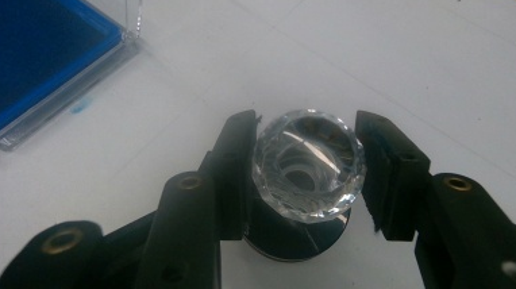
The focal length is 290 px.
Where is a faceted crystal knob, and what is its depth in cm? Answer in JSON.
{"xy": [308, 162], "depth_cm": 9.0}
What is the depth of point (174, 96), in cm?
17.1
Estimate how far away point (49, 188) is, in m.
0.143
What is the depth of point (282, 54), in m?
0.191
